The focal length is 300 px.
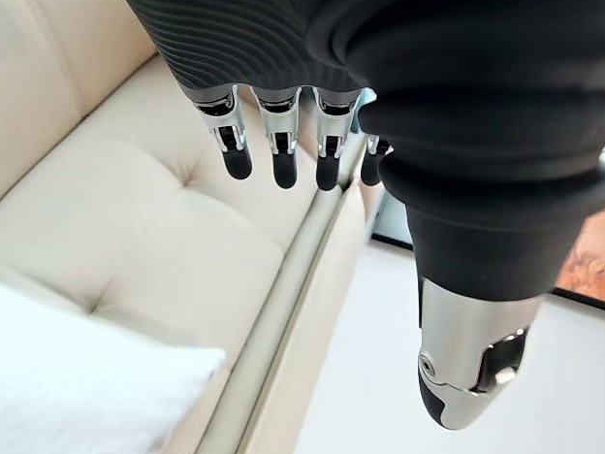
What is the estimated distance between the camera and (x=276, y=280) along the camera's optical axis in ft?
1.718

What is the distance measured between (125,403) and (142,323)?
157 mm

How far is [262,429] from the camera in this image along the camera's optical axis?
1.305 ft

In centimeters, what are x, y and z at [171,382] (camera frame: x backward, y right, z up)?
(-28.0, -12.4, -14.7)

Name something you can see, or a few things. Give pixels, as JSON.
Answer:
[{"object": "cushion", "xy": [79, 393]}]

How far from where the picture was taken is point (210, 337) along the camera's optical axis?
0.425 meters

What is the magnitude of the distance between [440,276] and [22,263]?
0.475 m

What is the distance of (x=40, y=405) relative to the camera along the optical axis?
20.5 cm

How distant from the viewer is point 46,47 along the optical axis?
0.400m

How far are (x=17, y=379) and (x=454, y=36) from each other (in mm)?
298

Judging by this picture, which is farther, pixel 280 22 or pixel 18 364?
pixel 18 364

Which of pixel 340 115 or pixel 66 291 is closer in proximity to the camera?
pixel 340 115

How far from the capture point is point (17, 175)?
41.8cm

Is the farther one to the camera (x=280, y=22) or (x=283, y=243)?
(x=283, y=243)

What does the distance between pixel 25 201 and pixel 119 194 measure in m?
0.104

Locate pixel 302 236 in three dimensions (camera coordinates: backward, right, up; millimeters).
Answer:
(-574, -1, -18)

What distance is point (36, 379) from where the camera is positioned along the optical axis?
21.0 cm

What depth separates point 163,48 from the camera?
0.087 metres
